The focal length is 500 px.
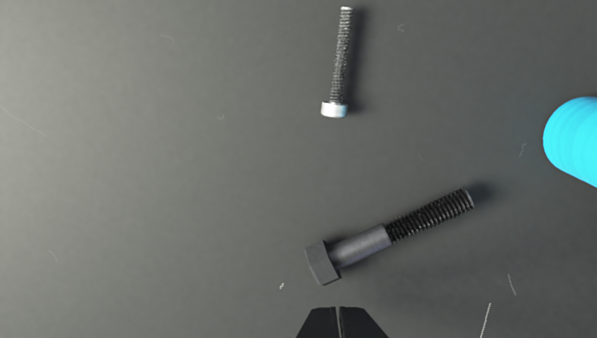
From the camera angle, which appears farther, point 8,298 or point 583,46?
point 8,298

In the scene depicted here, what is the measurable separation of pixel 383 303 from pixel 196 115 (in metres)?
0.086

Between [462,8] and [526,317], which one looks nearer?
[462,8]

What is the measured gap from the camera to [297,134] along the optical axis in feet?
0.502

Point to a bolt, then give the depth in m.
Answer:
(382,236), 0.150 m

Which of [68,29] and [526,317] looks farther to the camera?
[526,317]

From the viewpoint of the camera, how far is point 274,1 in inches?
5.66

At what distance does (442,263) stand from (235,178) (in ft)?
0.237

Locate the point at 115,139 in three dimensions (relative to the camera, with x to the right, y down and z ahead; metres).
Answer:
(-0.056, -0.009, 0.154)

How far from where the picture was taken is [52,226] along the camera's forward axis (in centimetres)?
16.1

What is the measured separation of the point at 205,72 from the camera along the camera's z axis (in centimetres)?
14.9

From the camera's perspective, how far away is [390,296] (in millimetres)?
166

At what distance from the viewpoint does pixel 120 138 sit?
154 millimetres

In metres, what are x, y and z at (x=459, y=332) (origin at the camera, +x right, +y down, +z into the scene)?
(0.054, 0.055, 0.169)

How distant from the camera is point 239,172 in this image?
156mm

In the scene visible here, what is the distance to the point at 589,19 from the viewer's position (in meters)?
0.144

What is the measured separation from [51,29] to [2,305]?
0.093 meters

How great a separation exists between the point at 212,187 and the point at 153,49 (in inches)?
1.77
